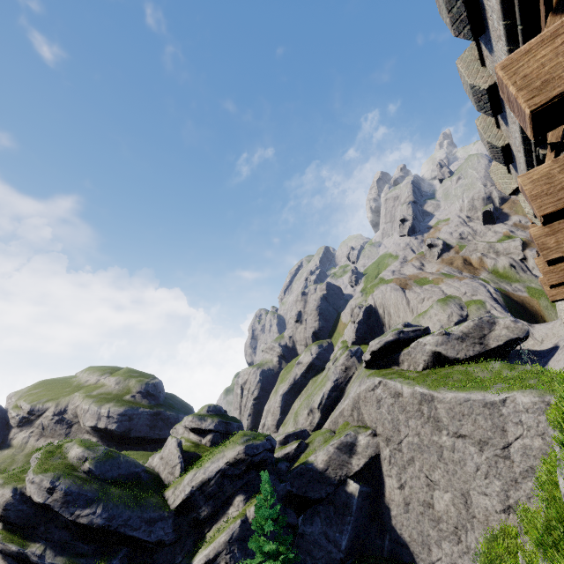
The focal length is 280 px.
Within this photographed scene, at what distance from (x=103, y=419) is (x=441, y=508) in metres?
51.3

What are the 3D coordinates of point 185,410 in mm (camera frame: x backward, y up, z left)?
(-64250, -29214, 21986)

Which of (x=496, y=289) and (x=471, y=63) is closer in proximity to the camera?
(x=471, y=63)

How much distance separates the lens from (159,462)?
113ft

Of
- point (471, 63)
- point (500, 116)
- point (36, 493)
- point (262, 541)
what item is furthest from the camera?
point (36, 493)

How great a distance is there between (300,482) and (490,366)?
81.0 feet

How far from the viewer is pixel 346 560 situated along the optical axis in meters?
30.1

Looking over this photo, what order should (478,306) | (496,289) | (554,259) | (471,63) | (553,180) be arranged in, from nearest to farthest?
1. (553,180)
2. (554,259)
3. (471,63)
4. (478,306)
5. (496,289)

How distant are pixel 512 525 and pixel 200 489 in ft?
87.7

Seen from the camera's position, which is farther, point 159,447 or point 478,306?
point 159,447

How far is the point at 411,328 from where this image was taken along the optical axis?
38906 millimetres

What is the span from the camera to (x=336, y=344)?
245ft

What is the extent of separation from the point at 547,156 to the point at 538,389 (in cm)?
2376

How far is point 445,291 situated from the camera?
5622 cm

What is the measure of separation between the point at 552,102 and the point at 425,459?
3513 centimetres

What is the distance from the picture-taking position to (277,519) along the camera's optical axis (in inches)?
1142

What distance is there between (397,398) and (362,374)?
28.7 ft

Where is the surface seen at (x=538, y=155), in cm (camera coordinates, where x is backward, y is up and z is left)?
(-815, 365, -742)

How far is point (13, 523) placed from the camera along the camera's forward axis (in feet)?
86.5

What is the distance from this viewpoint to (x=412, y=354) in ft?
118

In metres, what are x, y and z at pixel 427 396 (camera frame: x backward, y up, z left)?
(-28.86, -11.68, -14.93)

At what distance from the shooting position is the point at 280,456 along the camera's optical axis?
36.3 meters

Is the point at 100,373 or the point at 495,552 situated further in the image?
the point at 100,373
